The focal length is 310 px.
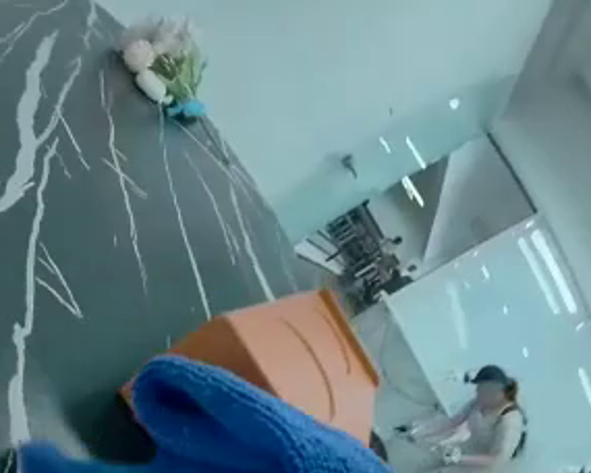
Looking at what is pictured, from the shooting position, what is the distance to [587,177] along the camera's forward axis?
2128mm

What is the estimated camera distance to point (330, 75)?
153.3 cm

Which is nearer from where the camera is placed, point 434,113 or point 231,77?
point 231,77

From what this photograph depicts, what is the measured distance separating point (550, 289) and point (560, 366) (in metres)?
0.716

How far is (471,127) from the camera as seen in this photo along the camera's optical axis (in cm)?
254.4

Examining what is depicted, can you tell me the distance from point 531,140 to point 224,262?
3091mm

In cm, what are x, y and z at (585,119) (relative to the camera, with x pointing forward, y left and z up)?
(221.2, -245.9, 132.6)

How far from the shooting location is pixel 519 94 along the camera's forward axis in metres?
2.524

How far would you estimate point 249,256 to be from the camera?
0.465 meters

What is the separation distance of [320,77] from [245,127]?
0.406 metres

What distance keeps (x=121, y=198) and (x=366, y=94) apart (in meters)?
1.722

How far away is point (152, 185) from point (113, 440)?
0.263 metres

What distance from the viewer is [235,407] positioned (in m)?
0.078

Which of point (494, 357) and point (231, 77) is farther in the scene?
point (494, 357)

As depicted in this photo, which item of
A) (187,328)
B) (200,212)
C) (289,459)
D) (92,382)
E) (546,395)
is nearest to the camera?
(289,459)

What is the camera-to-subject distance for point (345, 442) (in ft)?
0.225

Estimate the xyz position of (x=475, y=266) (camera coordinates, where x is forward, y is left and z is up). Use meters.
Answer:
(2.492, -1.565, -0.184)

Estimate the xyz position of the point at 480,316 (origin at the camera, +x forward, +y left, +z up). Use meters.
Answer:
(2.357, -1.590, -0.617)

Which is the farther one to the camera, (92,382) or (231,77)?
(231,77)

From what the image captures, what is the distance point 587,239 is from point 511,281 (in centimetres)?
79.8

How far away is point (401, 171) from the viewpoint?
2.720 m

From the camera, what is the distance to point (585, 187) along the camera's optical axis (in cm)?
212.3

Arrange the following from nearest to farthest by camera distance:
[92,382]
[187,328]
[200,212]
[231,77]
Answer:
[92,382], [187,328], [200,212], [231,77]
